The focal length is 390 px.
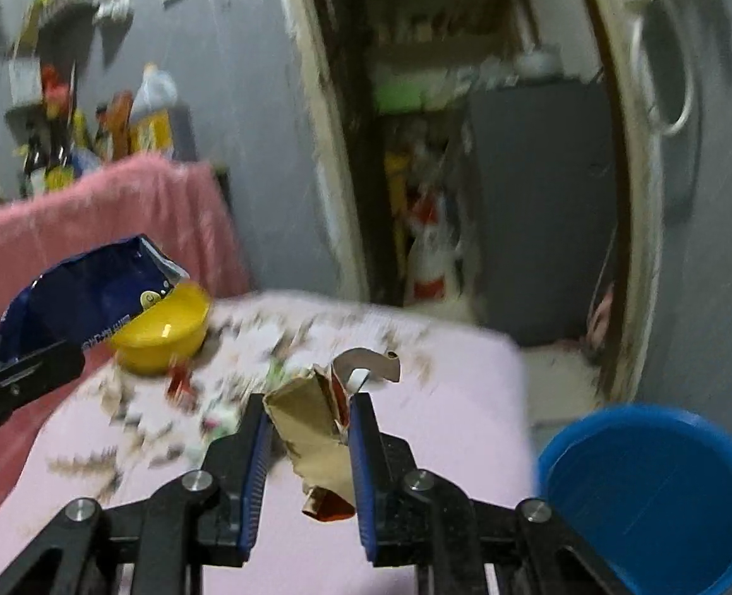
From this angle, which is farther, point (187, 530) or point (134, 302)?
point (134, 302)

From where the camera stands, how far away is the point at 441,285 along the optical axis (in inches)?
69.13

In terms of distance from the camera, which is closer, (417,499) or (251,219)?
(417,499)

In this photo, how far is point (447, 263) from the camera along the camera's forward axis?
1734mm

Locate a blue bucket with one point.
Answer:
[648, 503]

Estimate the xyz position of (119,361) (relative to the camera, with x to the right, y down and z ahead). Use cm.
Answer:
(-30.4, 7.9, 40.8)

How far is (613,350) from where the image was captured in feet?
2.952

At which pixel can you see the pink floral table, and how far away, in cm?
[439, 402], 33.1 cm

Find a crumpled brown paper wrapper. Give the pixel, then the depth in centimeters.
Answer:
[313,440], 11.6 centimeters

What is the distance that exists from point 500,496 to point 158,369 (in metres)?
0.374

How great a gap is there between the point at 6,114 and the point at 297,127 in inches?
31.37

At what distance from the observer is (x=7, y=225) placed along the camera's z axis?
28.5cm

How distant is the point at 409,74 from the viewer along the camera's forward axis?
180.7 centimetres

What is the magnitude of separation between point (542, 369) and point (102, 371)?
1.194 metres

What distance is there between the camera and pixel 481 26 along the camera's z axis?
1.611 meters

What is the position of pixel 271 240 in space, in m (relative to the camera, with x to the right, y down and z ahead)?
(-0.211, -0.129, 0.849)

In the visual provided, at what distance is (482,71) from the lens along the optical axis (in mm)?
1749

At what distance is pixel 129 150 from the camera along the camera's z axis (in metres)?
0.662

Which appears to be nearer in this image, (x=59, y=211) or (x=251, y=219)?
(x=59, y=211)

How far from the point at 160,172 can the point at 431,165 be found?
1.319 meters
